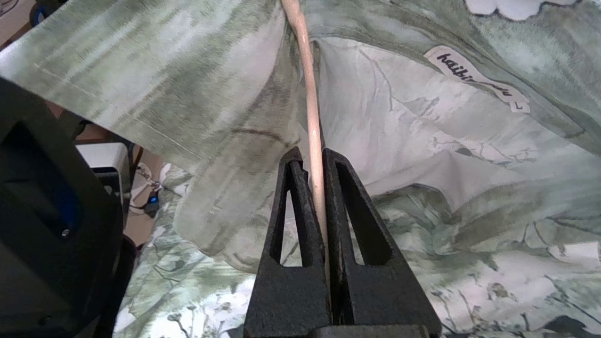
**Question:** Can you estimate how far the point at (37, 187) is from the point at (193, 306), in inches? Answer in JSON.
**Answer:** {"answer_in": 9}

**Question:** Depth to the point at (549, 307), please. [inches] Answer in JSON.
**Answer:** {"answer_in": 8}

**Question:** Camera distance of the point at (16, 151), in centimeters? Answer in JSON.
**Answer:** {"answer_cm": 32}

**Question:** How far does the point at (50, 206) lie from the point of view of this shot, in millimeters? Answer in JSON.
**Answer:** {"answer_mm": 366}

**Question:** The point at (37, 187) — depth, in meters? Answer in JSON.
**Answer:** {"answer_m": 0.35}

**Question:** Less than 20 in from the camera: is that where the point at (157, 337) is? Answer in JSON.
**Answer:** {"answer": true}

